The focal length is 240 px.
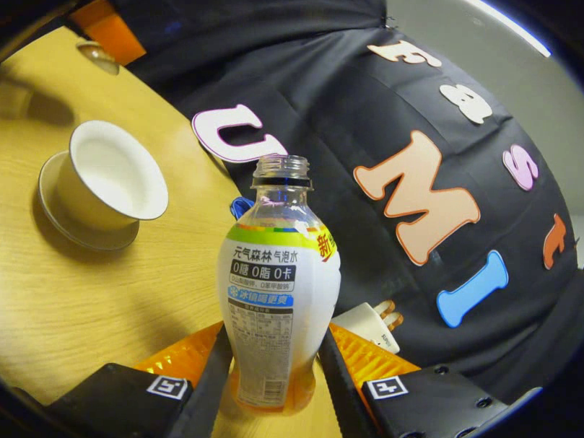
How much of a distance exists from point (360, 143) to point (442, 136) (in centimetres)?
33.8

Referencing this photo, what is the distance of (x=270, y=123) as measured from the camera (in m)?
0.859

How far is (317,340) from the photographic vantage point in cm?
10.7

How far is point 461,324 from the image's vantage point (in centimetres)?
59.1

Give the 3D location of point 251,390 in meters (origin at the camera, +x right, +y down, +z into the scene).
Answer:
(-0.024, 0.127, 0.110)

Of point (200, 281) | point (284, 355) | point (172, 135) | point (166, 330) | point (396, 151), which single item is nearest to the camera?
point (284, 355)

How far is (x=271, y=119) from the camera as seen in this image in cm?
85.9

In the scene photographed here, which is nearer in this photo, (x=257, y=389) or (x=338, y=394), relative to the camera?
(x=338, y=394)

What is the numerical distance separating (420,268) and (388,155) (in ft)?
1.478

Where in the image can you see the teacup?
[107, 174]

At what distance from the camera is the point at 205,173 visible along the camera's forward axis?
1.958ft

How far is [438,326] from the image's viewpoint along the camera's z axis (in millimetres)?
615

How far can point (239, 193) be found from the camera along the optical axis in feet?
2.612

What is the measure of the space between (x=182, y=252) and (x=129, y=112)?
0.366m

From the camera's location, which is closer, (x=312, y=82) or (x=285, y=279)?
(x=285, y=279)

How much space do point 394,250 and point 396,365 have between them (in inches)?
26.83

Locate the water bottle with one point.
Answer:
(277, 283)

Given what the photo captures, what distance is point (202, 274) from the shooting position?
1.005 feet

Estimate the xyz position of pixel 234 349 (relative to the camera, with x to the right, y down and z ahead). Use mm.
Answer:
(-31, 83, 107)
